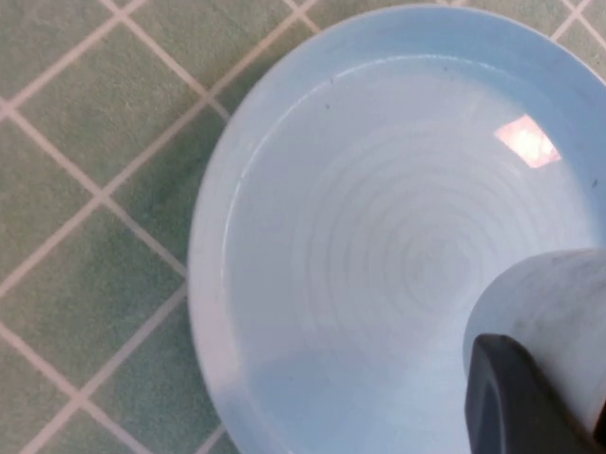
> How distant is the spot at pixel (520, 56) from the plate @ (360, 246)? Tell me briefly.
About 4in.
> The spot at pixel (182, 370) is how far from the spot at pixel (388, 199)? Tell me briefly.
About 4in apart.
> In the actual world, the spot at pixel (445, 422) is how far from the spot at pixel (122, 100)? Tell me briefly.
I get 7in.
> Which is the far one, the spot at pixel (520, 56) or the spot at pixel (182, 370)? Tell me briefly.
It would be the spot at pixel (520, 56).
> What's the distance from my viewpoint to the plate @ (360, 246)? Tell me briefly.
Roughly 9in from the viewpoint.
> Report the depth value at the spot at pixel (445, 422). Tell me briefly.
Close to 9in.
> Estimate depth: the spot at pixel (244, 273). Tell me briefly.
That's 8in.
